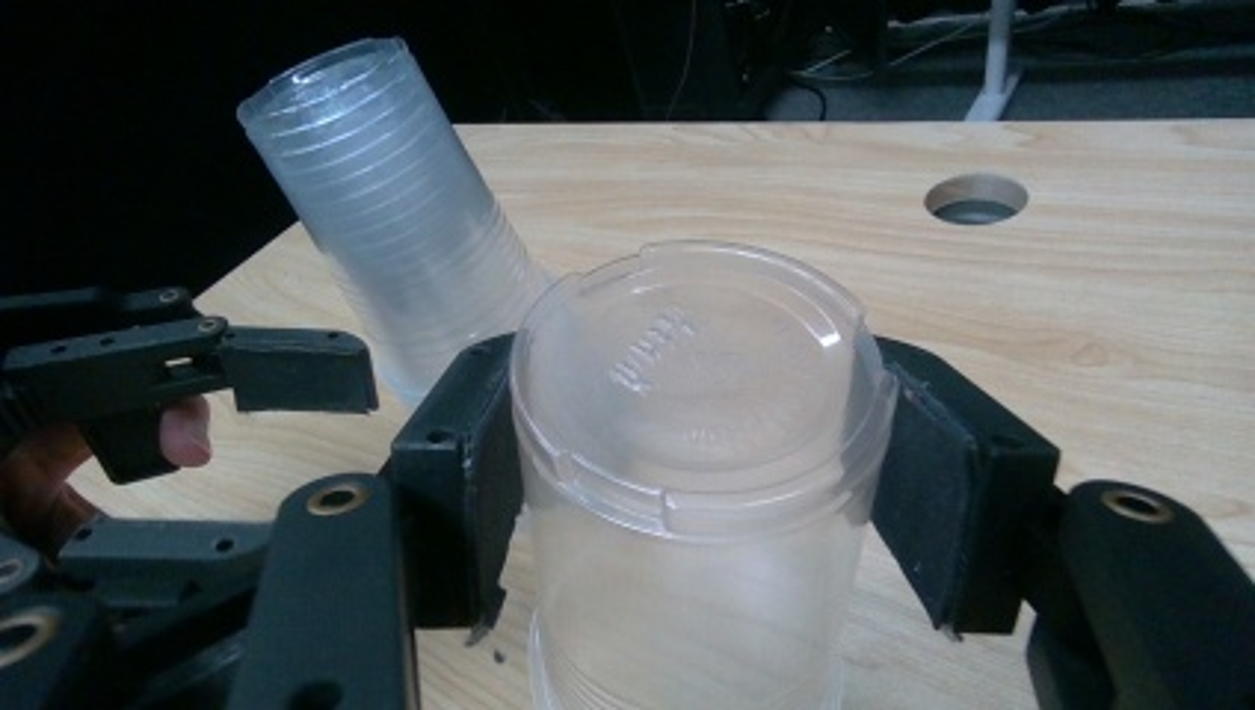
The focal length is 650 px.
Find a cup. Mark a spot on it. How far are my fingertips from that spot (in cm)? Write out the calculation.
Where the fingertips would meet: pixel (677, 391), depth ≈ 11.2 cm
Cup: pixel (702, 386), depth ≈ 7.9 cm
Forward = object depth − fingertip depth = 7.9 − 11.2 = -3.3 cm
Right of the fingertips ≈ 0.1 cm
Down from the fingertips ≈ -0.3 cm
Straight-line distance = √(forward² + right² + down²) = √((-3.3)² + 0.1² + (-0.3)²) = 3.3 cm
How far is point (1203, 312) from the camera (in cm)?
25.8
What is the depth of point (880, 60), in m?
1.62
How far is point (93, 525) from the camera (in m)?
0.13
